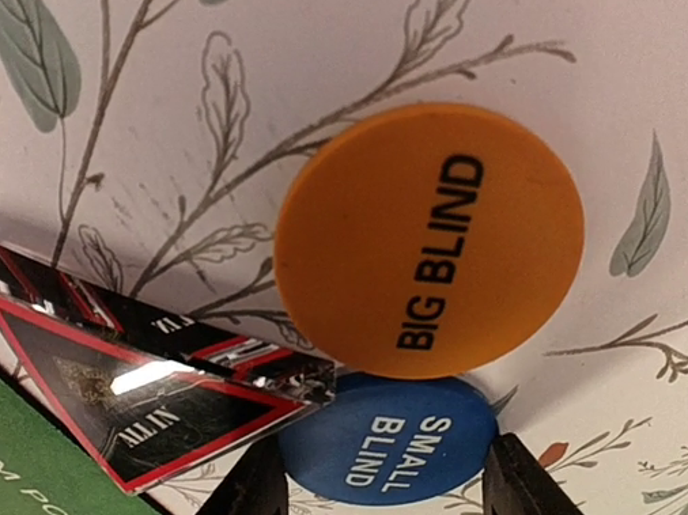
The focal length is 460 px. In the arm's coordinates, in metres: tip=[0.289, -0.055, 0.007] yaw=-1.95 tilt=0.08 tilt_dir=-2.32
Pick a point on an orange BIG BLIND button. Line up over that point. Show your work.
Orange BIG BLIND button: at (430, 231)
Going straight down, the gripper lands at: (386, 458)
Offset right in the image ≈ 0.007 m
Offset up in the image ≈ 0.058 m
Image right, in the arm's axes = (cos(yaw), sin(yaw)) = (cos(-1.95), sin(-1.95)) = (-0.370, -0.929)
Image up, in the arm's axes = (-sin(yaw), cos(yaw)) = (0.929, -0.370)
Move = offset right * image right + offset up * image up = 0.007 * (-0.370, -0.929) + 0.058 * (0.929, -0.370) = (0.051, -0.028) m
Goal = tip + move = (0.289, -0.055) + (0.051, -0.028) = (0.340, -0.083) m
Distance to move = sqrt(0.051^2 + (-0.028)^2) = 0.058 m
Already lined up (within 0.02 m)? 0.058 >= 0.02, so no
